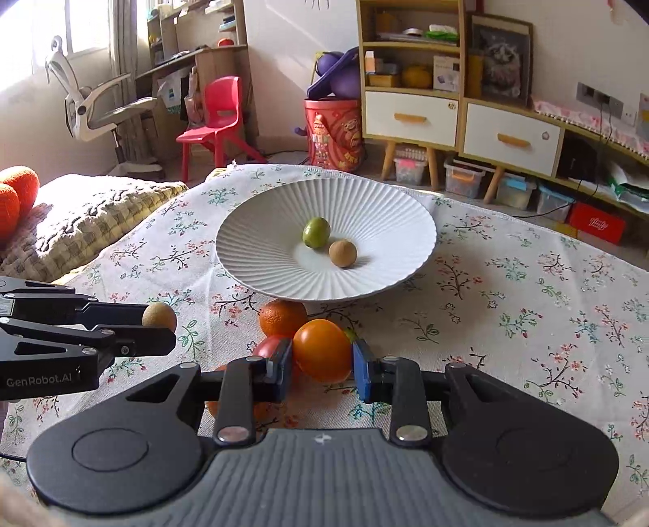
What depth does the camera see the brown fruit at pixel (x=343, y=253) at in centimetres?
27.3
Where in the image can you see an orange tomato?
(x=323, y=350)
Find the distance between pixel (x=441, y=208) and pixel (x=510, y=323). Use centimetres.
19.3
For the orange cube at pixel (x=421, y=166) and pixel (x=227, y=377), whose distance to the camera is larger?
Not in view
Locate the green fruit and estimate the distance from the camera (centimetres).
(x=315, y=232), 29.9 centimetres
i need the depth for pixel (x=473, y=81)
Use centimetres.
85.1
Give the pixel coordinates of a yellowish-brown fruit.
(x=159, y=317)
